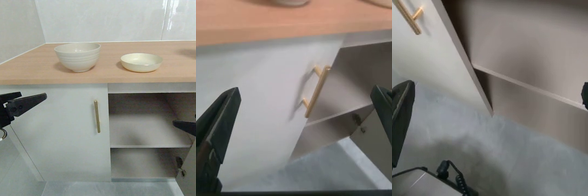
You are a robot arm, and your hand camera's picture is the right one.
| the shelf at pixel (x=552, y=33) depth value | 53 cm |
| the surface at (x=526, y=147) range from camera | 82 cm |
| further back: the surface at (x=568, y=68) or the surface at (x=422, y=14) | the surface at (x=568, y=68) |
